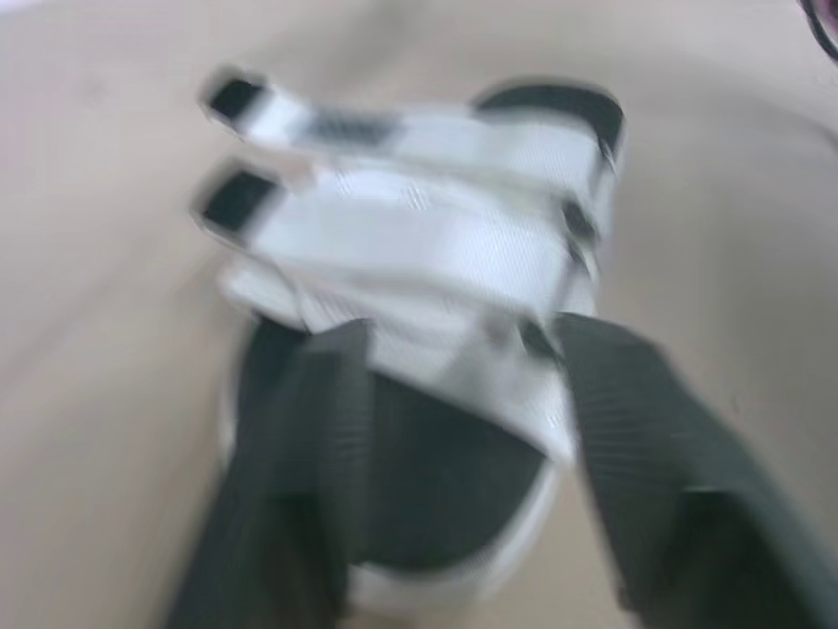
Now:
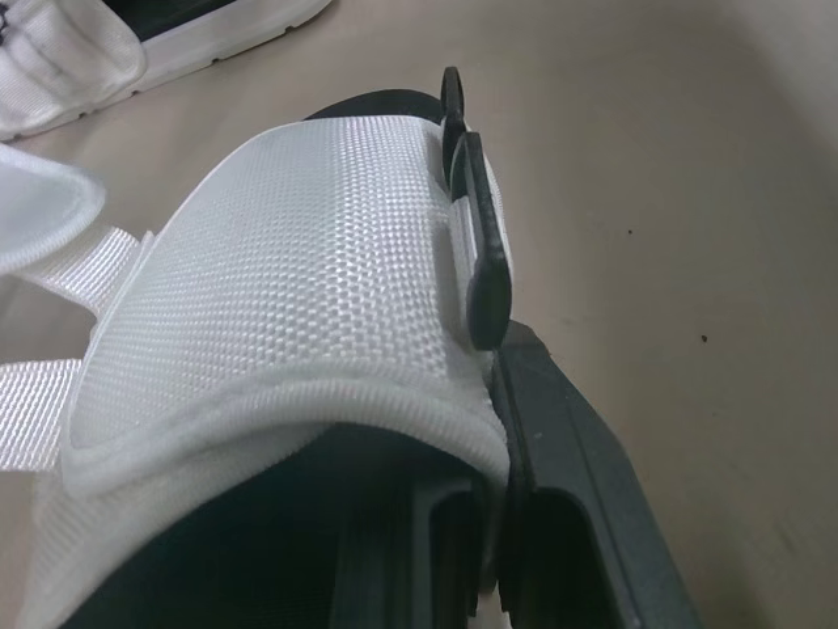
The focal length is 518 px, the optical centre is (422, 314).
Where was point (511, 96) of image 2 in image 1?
[772, 305]
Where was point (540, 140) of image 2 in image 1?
[814, 370]
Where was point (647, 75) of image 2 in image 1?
out of view
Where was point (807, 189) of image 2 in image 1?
out of view
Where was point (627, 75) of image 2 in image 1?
out of view
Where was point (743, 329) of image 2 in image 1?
out of view
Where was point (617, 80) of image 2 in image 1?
out of view
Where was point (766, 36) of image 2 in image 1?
out of view
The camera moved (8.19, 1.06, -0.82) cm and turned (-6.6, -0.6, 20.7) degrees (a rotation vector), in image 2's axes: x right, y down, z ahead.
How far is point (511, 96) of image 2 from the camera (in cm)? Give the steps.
Same point in image 1: (772, 305)
Lens distortion: small
Without the rotation = (772, 305) rotated by (6.6, 0.6, -20.7) degrees = (751, 117)
Disparity in x = 751 - 511 = 240 px
Pixels from centre = 751 - 422 = 329 px
Depth = (focal length · move right - pixels from centre · move ahead) / disparity = (518 · 8.19 - 329 · (-0.82)) / 240 = (4242.42 - (-269.78)) / 240 = 4512.2 / 240 = 18.8 cm
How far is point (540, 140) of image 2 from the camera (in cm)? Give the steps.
Same point in image 1: (814, 370)
Lens distortion: small
Without the rotation = (814, 370) rotated by (6.6, 0.6, -20.7) degrees = (810, 166)
Disparity in x = 810 - 540 = 270 px
Pixels from centre = 810 - 422 = 388 px
Depth = (focal length · move right - pixels from centre · move ahead) / disparity = (518 · 8.19 - 388 · (-0.82)) / 270 = (4242.42 - (-318.16)) / 270 = 4560.58 / 270 = 16.9 cm
